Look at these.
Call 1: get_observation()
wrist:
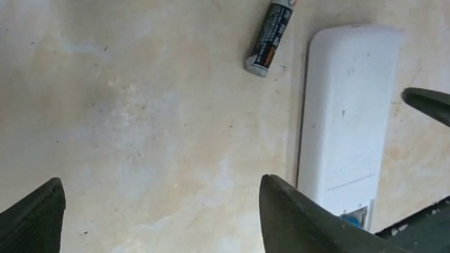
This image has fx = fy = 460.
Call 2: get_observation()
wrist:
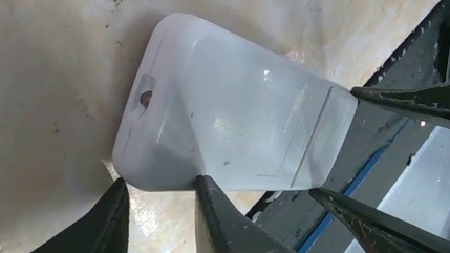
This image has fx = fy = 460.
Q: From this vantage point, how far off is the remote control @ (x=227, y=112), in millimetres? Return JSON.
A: {"answer_mm": 151}
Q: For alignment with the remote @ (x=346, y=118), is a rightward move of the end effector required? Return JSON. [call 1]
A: {"answer": true}
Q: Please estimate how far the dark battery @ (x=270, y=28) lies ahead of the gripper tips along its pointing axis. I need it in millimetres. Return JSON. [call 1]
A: {"answer_mm": 83}
